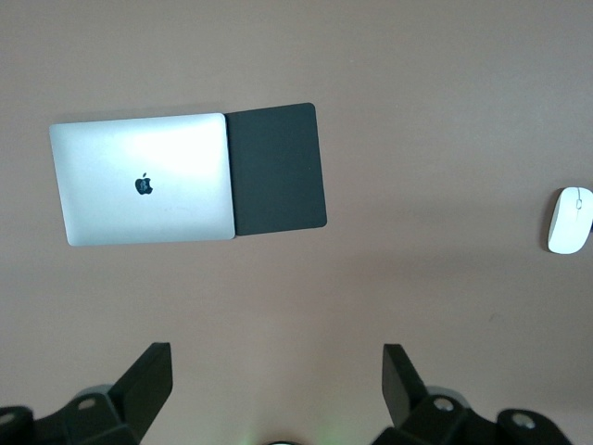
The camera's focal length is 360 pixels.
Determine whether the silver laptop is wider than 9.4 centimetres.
yep

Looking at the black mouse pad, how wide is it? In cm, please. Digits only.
15

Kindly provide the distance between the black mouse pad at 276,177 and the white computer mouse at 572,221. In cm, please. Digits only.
49

